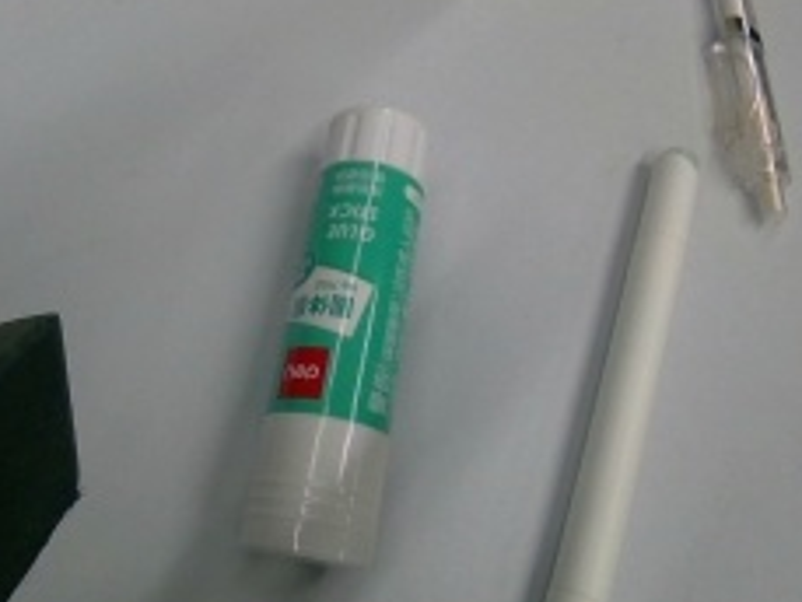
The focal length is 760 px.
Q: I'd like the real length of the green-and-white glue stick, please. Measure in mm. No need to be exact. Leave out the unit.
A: 97
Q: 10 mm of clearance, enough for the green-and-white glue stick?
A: no
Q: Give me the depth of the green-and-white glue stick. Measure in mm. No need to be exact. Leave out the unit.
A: 154
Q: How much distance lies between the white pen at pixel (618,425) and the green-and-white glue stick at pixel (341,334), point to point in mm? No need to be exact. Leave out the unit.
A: 71
